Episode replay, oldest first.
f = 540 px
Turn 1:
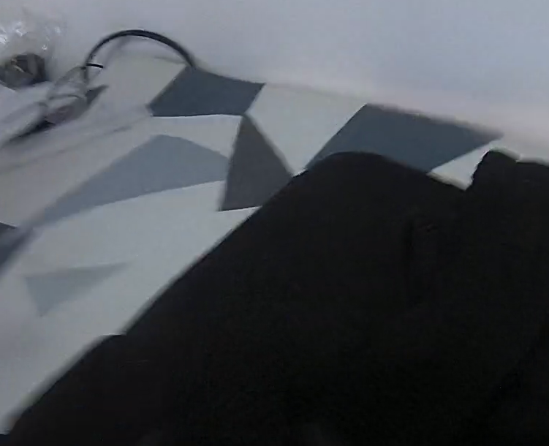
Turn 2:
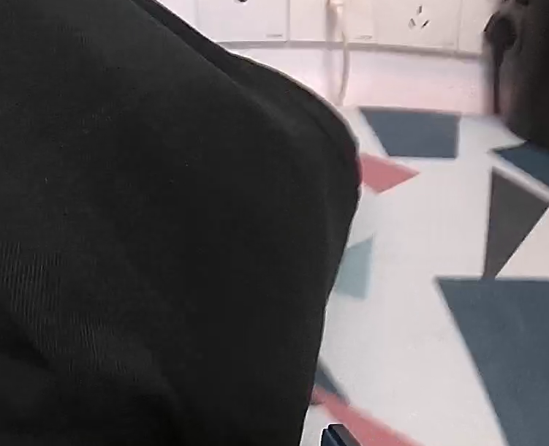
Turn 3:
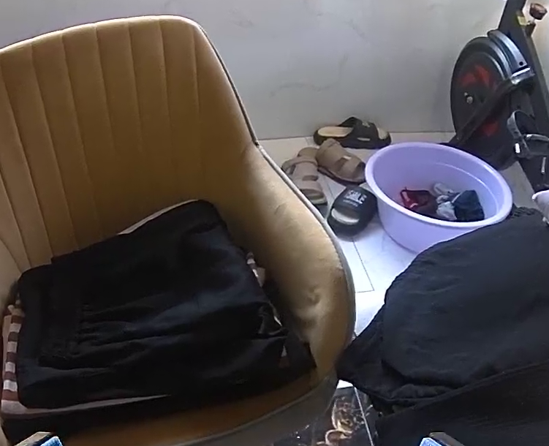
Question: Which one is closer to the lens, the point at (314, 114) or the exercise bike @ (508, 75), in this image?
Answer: The exercise bike @ (508, 75)

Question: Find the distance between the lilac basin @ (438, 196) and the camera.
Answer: About 1.734m

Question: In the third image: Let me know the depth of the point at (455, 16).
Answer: About 1.893m

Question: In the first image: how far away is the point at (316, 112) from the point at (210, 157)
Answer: About 0.111m

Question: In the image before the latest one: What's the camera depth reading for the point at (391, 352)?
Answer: About 0.259m

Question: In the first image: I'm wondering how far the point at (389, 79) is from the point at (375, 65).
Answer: About 0.018m

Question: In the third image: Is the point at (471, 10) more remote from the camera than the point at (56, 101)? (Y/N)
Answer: Y

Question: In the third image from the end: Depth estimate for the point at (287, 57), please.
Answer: About 0.518m

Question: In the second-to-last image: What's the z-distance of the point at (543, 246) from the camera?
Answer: About 0.343m

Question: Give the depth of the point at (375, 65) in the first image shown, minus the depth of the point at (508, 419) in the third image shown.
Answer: 0.073m

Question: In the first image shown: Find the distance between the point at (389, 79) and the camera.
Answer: About 0.477m

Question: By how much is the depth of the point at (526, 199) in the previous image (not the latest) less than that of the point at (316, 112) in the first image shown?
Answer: 0.077m

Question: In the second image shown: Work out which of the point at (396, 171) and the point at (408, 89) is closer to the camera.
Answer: The point at (396, 171)

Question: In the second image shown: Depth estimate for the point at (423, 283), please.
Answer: About 0.305m

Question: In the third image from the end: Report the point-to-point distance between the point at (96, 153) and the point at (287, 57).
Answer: About 0.203m

